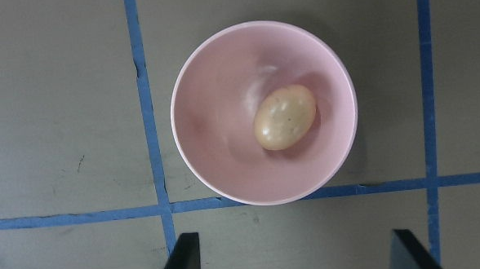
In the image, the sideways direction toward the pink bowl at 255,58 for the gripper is left.
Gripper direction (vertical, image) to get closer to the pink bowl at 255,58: up.
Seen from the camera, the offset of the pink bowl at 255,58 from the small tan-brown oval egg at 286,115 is 2.4 centimeters to the left, 4.5 centimeters up and 1.3 centimeters forward.
